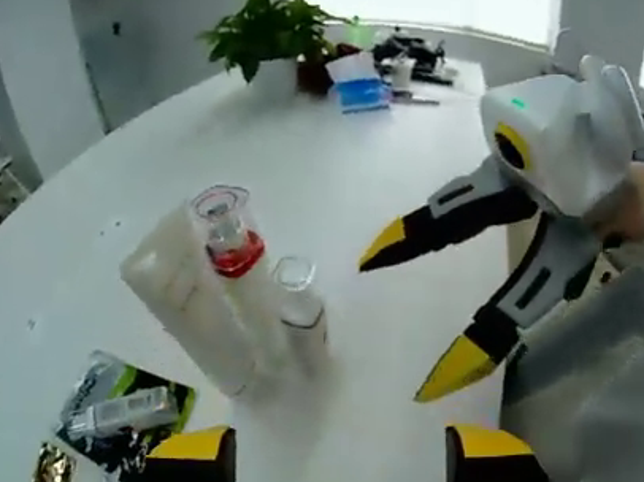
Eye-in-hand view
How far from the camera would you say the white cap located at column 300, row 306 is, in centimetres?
Approx. 21.9 centimetres.
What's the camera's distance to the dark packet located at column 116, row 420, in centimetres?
Approx. 22.0 centimetres.
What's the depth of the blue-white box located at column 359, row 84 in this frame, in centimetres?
Approx. 75.5 centimetres.
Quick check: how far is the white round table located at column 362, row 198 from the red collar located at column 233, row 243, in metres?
Approx. 0.298 metres.
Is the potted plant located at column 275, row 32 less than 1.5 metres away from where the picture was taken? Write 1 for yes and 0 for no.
1
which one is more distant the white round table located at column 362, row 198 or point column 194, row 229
The white round table located at column 362, row 198.
